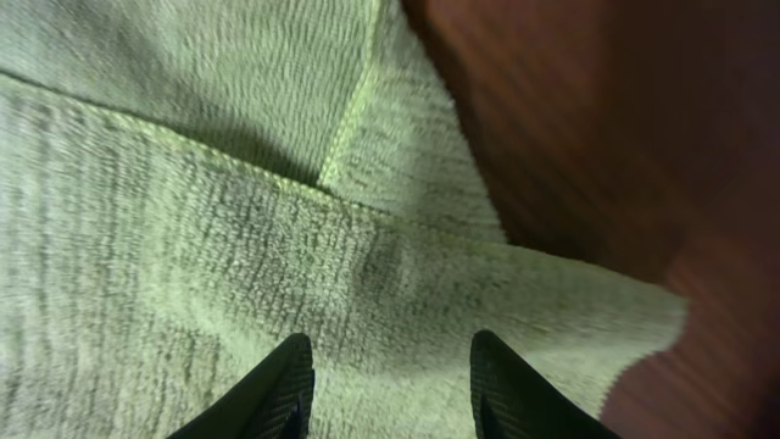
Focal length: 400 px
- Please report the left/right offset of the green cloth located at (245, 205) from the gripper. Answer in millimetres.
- left: 41 millimetres
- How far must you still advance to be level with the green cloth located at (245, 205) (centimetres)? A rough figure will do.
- 3 centimetres
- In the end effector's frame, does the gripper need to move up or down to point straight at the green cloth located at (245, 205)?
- up
